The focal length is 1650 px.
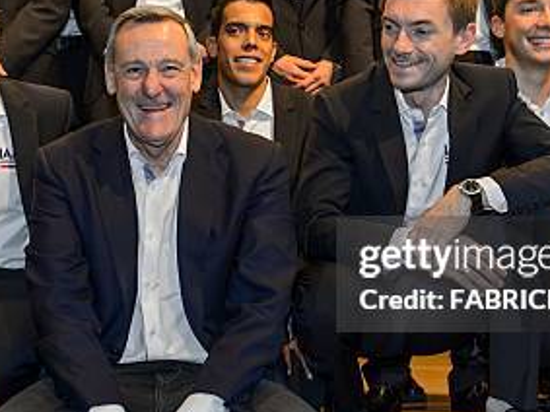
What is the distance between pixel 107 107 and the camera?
193 inches

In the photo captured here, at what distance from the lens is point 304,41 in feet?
16.5

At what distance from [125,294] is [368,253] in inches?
25.0

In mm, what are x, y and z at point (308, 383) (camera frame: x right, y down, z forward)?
(76, 413, 3849)

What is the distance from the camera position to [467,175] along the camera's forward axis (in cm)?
378

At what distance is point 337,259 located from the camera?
12.1 feet

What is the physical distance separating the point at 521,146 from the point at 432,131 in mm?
207

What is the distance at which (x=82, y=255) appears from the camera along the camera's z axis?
10.7 feet

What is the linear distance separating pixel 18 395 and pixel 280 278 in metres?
0.56

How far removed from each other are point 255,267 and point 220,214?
133mm

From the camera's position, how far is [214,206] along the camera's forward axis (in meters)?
3.29

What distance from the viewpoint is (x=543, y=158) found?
372 cm

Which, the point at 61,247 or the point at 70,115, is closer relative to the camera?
the point at 61,247

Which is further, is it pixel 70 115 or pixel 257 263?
pixel 70 115

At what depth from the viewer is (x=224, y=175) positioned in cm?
332

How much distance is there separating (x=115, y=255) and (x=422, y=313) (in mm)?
756

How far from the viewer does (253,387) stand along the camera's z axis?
3215mm

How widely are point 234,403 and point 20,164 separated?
97cm

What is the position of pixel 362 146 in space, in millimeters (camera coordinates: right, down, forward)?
(200, -136, 3778)

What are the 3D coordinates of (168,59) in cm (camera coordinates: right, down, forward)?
(-21, -29, 327)

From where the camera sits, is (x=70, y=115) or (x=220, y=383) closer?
(x=220, y=383)
